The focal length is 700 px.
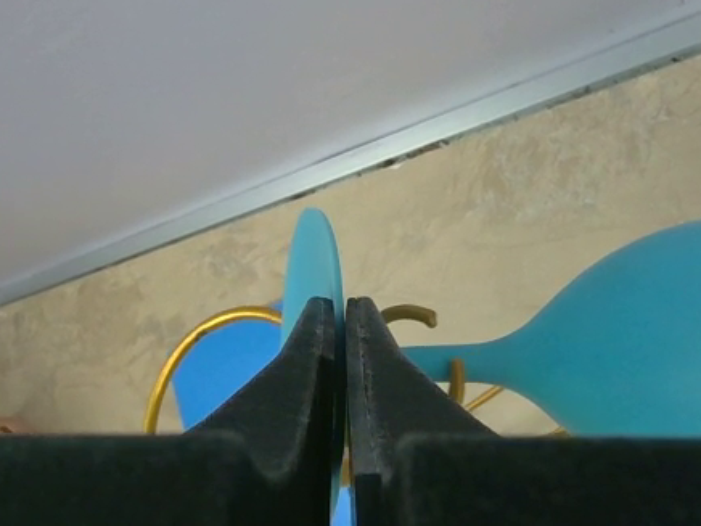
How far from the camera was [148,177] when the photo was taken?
62.2 centimetres

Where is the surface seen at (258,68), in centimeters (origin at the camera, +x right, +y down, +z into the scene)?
(-6.3, -13.2, 47.0)

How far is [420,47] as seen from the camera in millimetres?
475

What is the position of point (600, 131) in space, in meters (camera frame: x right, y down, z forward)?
(0.179, -0.095, 0.497)

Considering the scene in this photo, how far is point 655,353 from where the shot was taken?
163 millimetres

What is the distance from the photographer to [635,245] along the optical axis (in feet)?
0.62

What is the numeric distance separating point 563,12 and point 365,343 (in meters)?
0.42

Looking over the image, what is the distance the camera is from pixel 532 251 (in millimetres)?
512

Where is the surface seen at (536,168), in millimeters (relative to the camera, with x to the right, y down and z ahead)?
(139, -71, 520)

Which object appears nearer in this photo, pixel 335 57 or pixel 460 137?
pixel 335 57

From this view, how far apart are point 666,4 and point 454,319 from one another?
10.60 inches

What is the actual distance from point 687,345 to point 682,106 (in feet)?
1.19

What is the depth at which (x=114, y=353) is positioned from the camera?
74.7 centimetres

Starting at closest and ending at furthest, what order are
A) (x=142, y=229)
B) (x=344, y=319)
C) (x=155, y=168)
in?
1. (x=344, y=319)
2. (x=155, y=168)
3. (x=142, y=229)

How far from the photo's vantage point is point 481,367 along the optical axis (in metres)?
0.17

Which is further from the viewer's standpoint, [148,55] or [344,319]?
[148,55]

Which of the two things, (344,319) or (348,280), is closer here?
(344,319)

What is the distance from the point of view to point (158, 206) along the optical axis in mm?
700

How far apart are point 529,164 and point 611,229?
0.08 metres

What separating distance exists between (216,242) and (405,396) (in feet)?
2.02

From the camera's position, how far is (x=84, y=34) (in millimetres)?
402

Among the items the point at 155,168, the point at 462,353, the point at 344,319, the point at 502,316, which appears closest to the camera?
the point at 344,319

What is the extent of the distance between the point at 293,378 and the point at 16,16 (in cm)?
36.4
